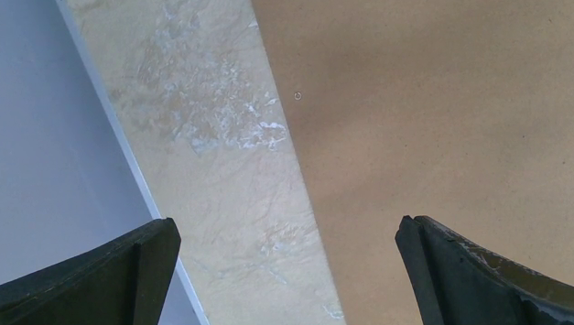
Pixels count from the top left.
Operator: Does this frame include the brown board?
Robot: yes
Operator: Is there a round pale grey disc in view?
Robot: no
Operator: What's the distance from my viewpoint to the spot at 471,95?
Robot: 8.9 inches
